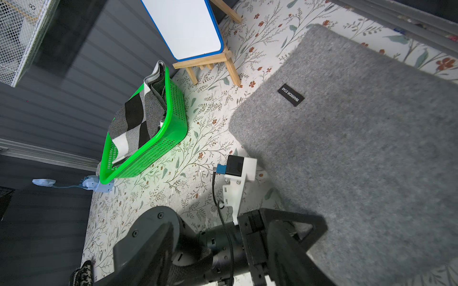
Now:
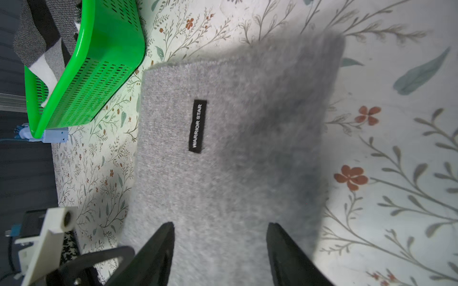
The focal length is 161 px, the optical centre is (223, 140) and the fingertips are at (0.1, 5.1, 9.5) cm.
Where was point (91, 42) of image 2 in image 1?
[165, 130]
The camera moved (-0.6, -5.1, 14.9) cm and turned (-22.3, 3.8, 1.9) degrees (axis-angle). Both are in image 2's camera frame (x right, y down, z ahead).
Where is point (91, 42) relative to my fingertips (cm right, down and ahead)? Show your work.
Same point in image 1: (165, 130)
Lens distortion: small
Corrected for the turn = (165, 130) rotated by (22.3, -3.8, -1.9) degrees = (144, 63)
Shift in x = 144 - 91 = 53 px
Pixels from centre = 144 - 223 = -79 px
Depth = (focal length * move right - pixels from centre * move ahead) / shift = (161 * (-0.6) - (-79) * 14.9) / 53 = (-96.6 - (-1177.1)) / 53 = 1080.5 / 53 = 20.4 cm
Right of the camera ≈ -16.7 cm
Down from the camera ≈ -11.7 cm
From the fingertips = (right, down, depth) - fingertips = (-16.7, -11.7, 20.4) - (0.1, 5.1, 9.5) = (-16.8, -16.8, 10.9) cm
Between the fingers? no
